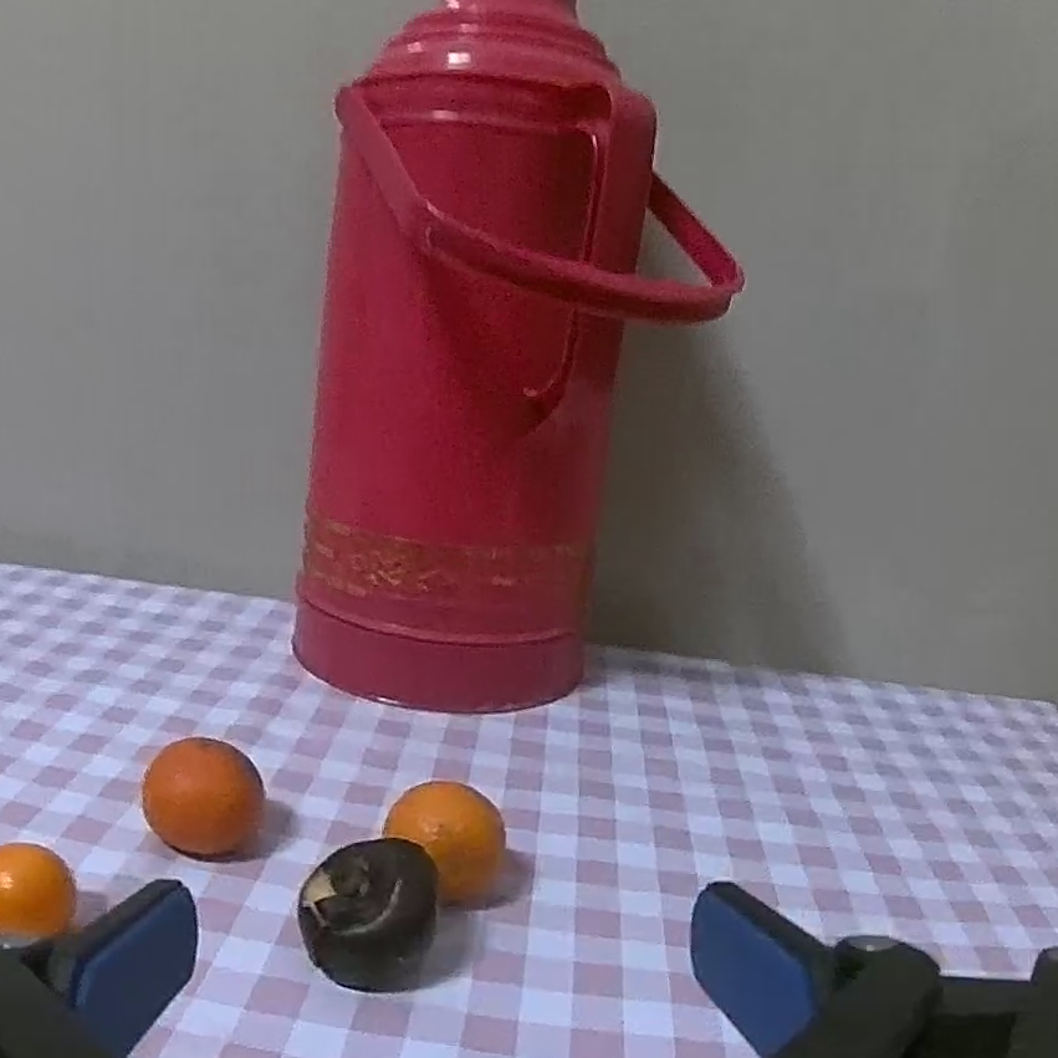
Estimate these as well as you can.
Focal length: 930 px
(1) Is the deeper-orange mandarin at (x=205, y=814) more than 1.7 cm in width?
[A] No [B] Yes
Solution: B
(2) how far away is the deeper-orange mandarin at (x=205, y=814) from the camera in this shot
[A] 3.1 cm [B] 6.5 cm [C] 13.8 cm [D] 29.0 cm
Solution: D
